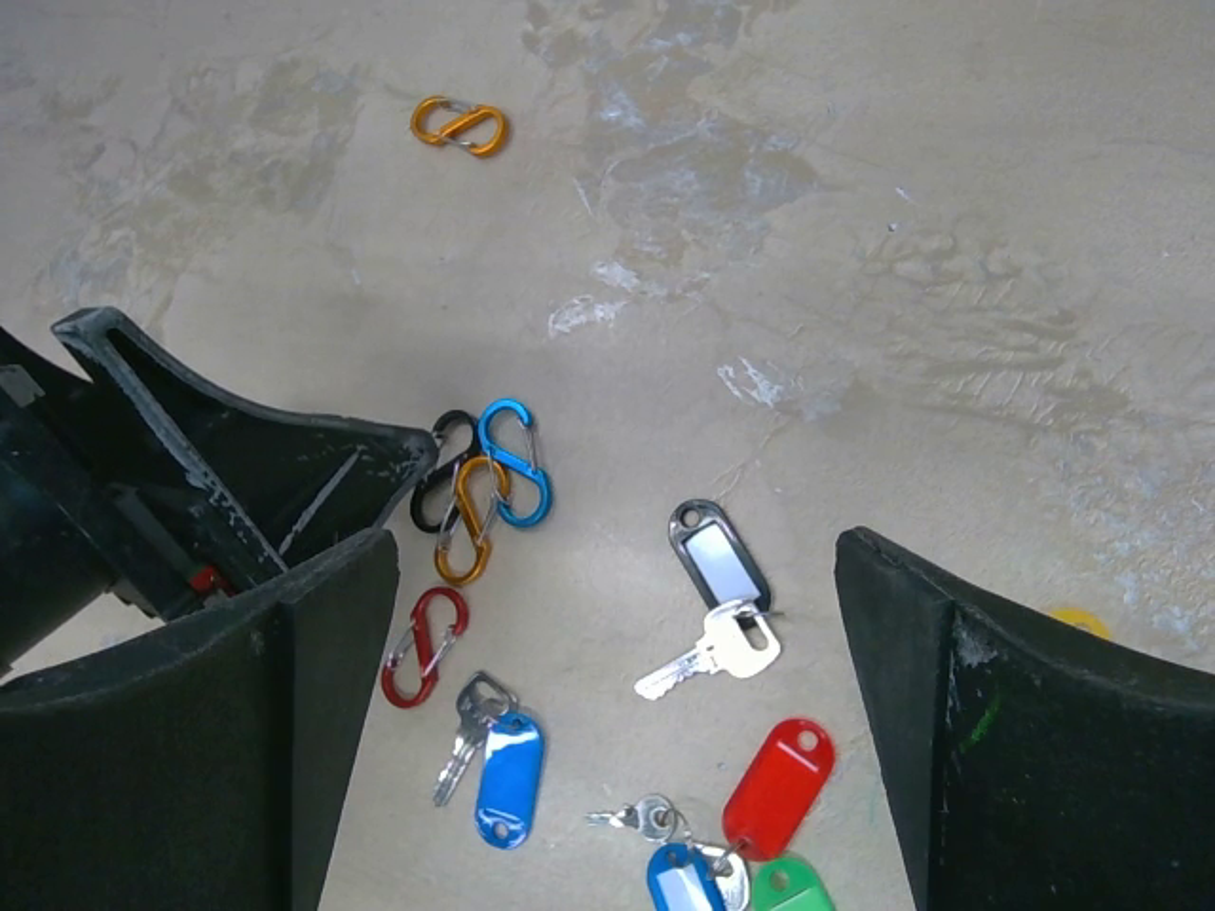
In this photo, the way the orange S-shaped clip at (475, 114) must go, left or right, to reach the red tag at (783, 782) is right.
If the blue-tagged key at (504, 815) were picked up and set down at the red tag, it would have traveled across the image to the right.
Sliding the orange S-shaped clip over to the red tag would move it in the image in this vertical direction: down.
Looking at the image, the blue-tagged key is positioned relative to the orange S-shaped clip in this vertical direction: down.
